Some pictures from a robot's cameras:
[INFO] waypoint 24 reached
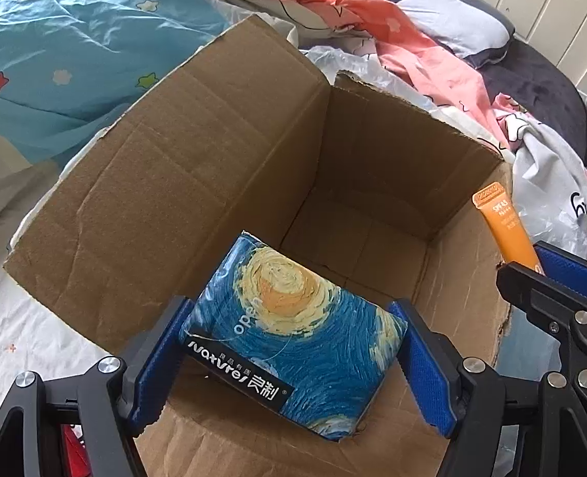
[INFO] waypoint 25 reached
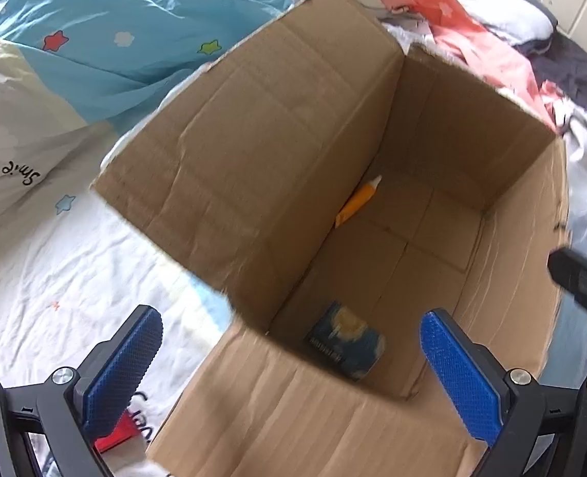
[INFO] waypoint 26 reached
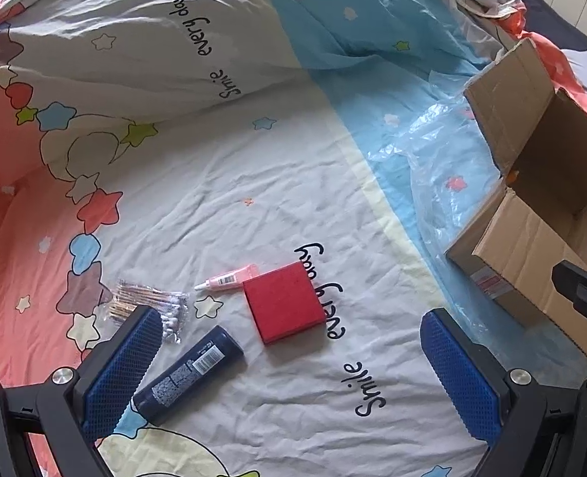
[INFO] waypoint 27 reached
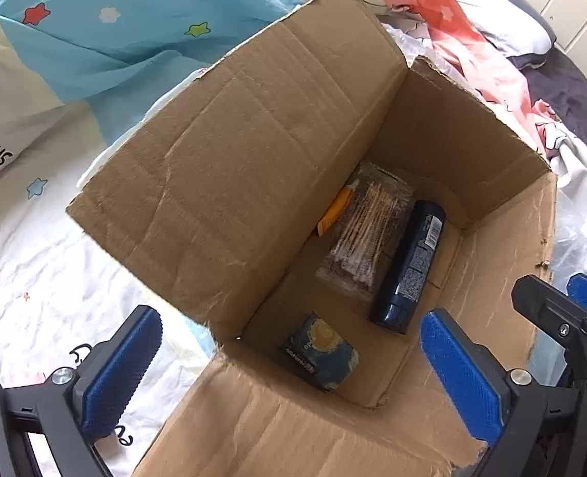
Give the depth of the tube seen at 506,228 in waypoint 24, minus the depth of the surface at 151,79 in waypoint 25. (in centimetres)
-26.3
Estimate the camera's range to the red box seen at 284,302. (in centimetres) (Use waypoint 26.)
31.7
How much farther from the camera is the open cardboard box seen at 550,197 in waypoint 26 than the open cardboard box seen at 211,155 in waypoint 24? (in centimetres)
21.5
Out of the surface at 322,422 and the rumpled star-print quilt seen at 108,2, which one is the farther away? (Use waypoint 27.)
rumpled star-print quilt seen at 108,2
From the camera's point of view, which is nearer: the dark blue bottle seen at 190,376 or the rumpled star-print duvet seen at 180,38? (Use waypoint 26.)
dark blue bottle
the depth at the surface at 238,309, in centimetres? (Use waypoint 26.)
34.8
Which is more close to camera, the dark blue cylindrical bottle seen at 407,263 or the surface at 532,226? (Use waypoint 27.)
surface at 532,226
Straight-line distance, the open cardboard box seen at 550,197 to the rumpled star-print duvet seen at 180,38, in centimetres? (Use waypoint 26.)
61.6
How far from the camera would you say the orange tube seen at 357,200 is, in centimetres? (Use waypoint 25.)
31.9
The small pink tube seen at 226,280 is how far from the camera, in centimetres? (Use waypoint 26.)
35.3
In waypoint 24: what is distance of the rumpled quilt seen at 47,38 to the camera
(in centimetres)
24.4
